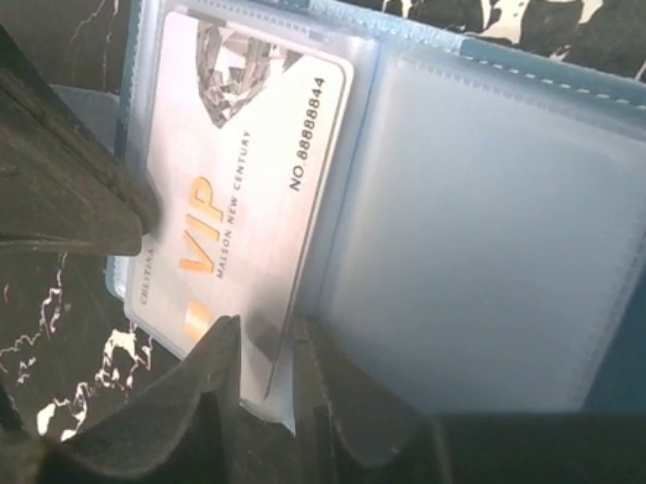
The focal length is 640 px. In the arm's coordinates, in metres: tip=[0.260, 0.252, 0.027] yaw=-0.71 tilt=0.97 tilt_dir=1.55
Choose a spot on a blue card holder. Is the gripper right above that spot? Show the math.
Blue card holder: pixel (576, 221)
Where the gripper would land: (274, 324)
Gap right in the image: about 0.067 m
Gap up in the image: about 0.033 m
Image right, in the arm's axes = (cos(yaw), sin(yaw)) = (cos(-0.71), sin(-0.71)) = (0.758, -0.652)
Image up, in the arm's axes = (-sin(yaw), cos(yaw)) = (0.652, 0.758)
Move = gap right * image right + gap up * image up = 0.067 * (0.758, -0.652) + 0.033 * (0.652, 0.758) = (0.072, -0.019) m
Goal = tip + move = (0.260, 0.252) + (0.072, -0.019) = (0.332, 0.233) m
Distance to move = sqrt(0.072^2 + (-0.019)^2) = 0.074 m
Lined up (within 0.02 m)? 0.074 >= 0.02, so no
